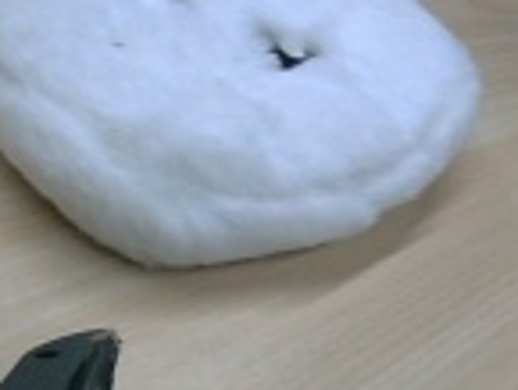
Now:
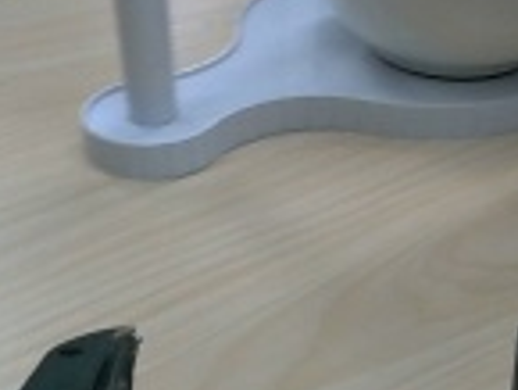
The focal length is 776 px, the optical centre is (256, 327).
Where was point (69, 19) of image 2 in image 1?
out of view
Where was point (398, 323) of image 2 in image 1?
hidden
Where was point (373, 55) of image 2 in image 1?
out of view
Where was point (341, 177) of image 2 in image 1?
out of view
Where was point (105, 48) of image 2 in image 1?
out of view
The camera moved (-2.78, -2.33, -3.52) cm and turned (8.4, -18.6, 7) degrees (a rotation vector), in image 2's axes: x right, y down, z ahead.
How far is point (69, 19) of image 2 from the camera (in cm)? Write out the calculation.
Match in image 1: out of view, so can't triangulate
Depth by eye ~ 41.8 cm
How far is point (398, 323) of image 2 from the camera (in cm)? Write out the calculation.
Match in image 1: hidden, so can't triangulate
Depth by eye ~ 24.2 cm
